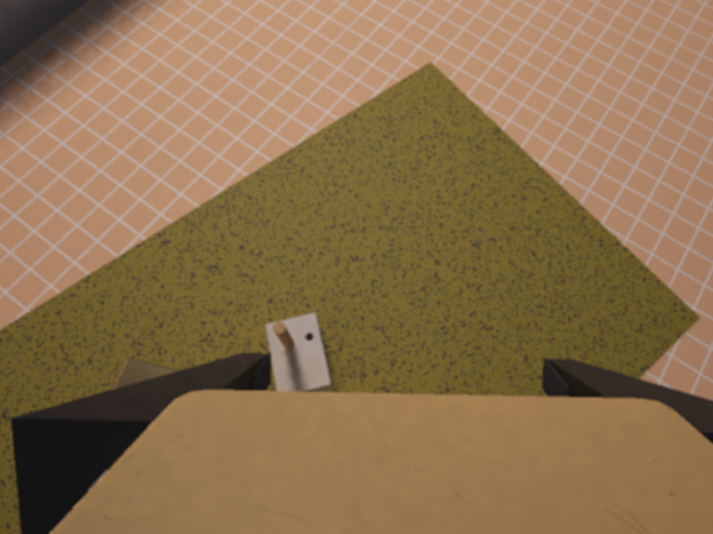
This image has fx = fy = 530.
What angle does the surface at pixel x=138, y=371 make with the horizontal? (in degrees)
0°
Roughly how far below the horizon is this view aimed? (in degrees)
69°
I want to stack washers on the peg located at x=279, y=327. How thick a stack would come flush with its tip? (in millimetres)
55 mm
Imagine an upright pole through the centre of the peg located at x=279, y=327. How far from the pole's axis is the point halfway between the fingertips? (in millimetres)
101 mm
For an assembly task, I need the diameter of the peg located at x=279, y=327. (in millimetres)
9 mm
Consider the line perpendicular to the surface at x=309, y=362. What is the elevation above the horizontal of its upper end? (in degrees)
90°
